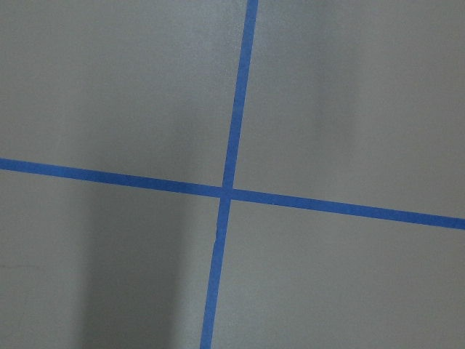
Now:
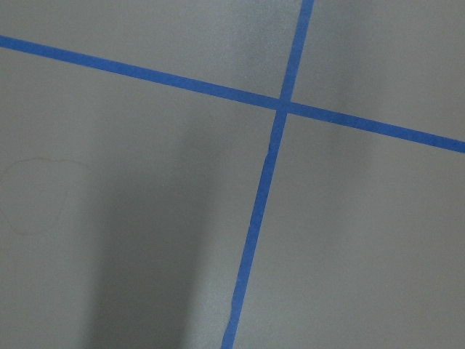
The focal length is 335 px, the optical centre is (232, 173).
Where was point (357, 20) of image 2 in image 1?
[289, 105]
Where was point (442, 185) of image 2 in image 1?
[384, 254]
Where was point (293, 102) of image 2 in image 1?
[235, 189]
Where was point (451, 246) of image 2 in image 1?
[399, 310]
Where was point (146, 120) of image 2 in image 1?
[96, 219]
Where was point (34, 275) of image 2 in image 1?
out of view
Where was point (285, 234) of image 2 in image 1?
[240, 315]
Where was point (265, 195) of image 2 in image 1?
[218, 280]
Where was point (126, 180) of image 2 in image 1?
[82, 279]
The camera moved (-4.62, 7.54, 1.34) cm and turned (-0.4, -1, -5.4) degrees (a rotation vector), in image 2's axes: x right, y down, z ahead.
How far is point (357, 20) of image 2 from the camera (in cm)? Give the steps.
Match in image 1: (289, 105)
Lens distortion: small
Corrected for the turn = (289, 105) rotated by (0.4, 1, 5.4) degrees = (301, 108)
Parallax in y = 108 - 20 = 88 px
Pixels from centre = 108 - 173 = -65 px
Depth = (focal length * move down - pixels from centre * move ahead) / parallax = (335 * 7.54 - (-65) * 1.34) / 88 = (2525.9 - (-87.1)) / 88 = 2613 / 88 = 29.7 cm
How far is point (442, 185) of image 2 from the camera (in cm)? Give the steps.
Match in image 1: (384, 254)
Lens distortion: small
Corrected for the turn = (384, 254) rotated by (0.4, 1, 5.4) degrees = (383, 266)
Parallax in y = 266 - 185 = 81 px
Pixels from centre = 266 - 173 = 93 px
Depth = (focal length * move down - pixels from centre * move ahead) / parallax = (335 * 7.54 - 93 * 1.34) / 81 = (2525.9 - 124.62) / 81 = 2401.28 / 81 = 29.6 cm
